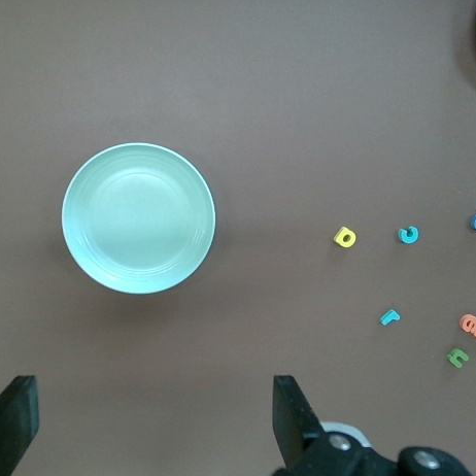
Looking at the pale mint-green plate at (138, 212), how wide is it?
Somewhere near 19.6cm.
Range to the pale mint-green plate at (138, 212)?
I'd estimate 53.4cm.
